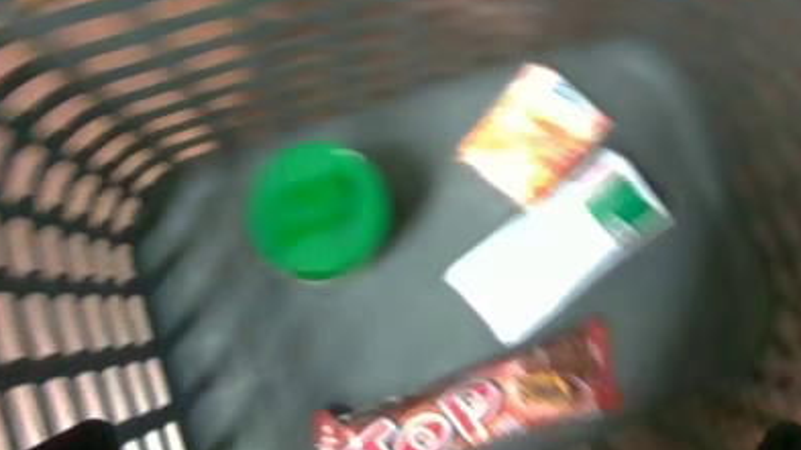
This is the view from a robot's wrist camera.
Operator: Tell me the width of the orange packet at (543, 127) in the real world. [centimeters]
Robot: 6.0
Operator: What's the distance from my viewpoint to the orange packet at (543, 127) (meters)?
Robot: 0.389
